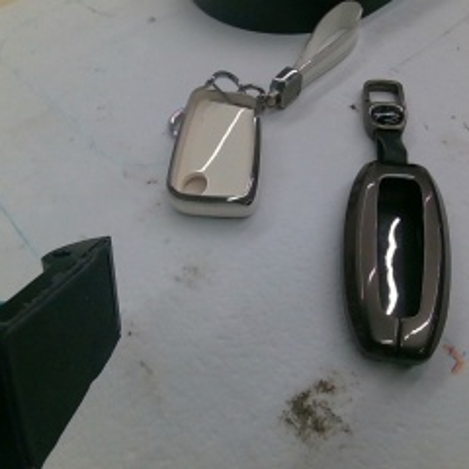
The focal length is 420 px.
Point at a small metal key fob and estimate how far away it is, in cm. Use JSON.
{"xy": [397, 256], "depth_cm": 16.5}
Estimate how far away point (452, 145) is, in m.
0.210
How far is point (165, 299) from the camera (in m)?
0.166
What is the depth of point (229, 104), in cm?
20.6
